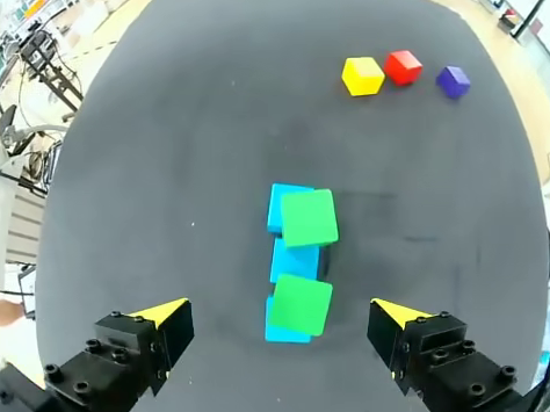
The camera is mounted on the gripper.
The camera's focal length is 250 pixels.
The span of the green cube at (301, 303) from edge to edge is 3.0cm.
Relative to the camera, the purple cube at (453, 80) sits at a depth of 21.4cm.
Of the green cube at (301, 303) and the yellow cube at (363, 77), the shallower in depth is the green cube.
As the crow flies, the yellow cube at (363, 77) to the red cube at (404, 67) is 6.2cm.
